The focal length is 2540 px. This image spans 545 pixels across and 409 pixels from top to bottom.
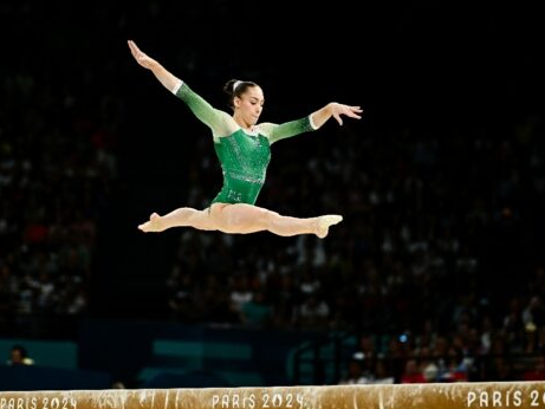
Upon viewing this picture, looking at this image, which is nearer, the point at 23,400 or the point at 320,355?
the point at 23,400

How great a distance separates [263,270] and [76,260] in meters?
2.69

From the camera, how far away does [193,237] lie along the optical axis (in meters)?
37.9

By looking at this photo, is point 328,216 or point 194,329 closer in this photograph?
point 328,216

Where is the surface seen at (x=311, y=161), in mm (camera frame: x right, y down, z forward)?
(634, -701, 41343)

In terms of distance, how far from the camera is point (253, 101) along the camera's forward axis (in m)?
17.2

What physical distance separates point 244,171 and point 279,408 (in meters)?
2.60

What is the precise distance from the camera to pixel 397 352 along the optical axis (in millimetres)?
29990

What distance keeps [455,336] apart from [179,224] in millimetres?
13173

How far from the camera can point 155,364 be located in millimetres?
33071

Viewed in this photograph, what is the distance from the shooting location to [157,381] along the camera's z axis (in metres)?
27.6

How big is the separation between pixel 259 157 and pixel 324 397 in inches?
116

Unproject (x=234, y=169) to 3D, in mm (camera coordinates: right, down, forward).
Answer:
(-254, -234, 17076)

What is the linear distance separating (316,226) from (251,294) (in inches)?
754

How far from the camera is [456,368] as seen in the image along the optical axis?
2854 cm

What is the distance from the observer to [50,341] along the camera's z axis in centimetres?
3353

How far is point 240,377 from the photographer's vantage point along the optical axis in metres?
32.7

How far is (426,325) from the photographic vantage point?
31.3 metres

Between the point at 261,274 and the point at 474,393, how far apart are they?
22.4 metres

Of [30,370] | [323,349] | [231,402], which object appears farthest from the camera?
[323,349]

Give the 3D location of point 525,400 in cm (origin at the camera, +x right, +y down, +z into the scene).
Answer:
(136, 105, 1366)

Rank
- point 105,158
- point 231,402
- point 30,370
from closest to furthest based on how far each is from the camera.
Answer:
point 231,402, point 30,370, point 105,158
